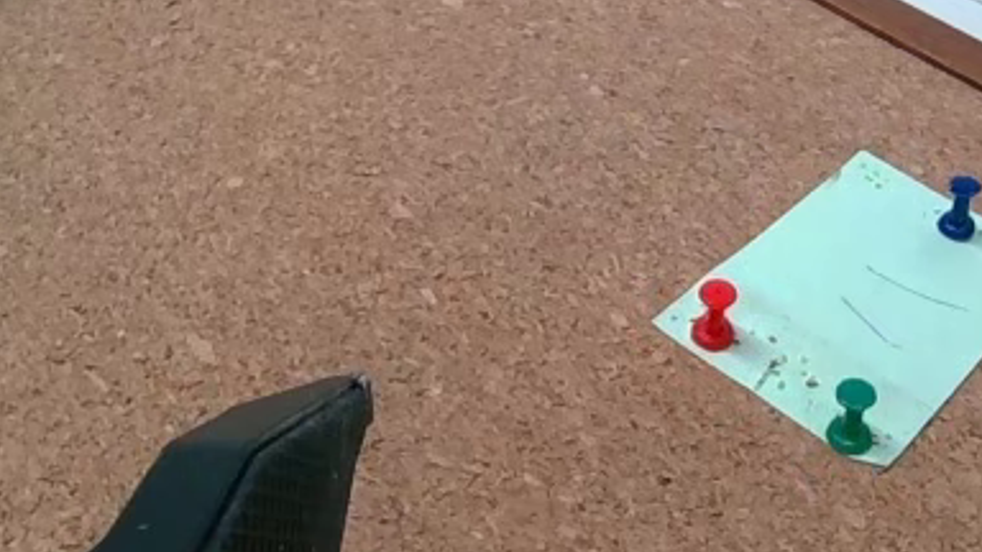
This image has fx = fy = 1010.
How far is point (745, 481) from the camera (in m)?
0.165
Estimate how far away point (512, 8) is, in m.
0.264
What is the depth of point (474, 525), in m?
0.156
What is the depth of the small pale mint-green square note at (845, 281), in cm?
20.8
